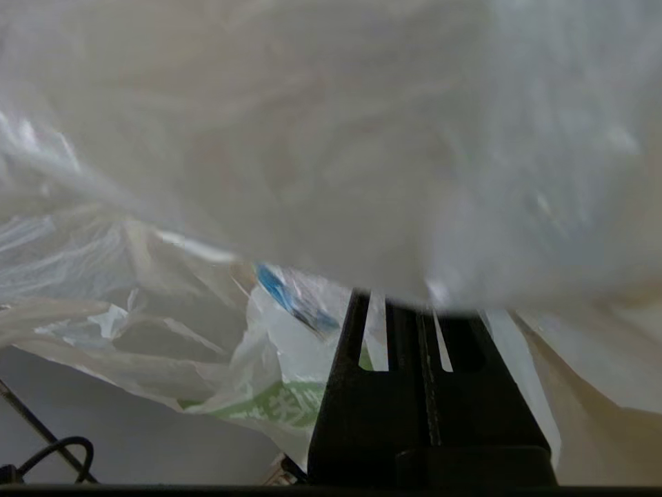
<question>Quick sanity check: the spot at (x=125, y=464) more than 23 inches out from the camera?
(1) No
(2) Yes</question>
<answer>2</answer>
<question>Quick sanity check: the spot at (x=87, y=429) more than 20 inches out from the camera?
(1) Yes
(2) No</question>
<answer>1</answer>
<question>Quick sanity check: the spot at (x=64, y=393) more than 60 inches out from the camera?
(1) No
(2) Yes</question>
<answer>1</answer>
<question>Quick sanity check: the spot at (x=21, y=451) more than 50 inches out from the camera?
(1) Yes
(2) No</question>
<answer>2</answer>
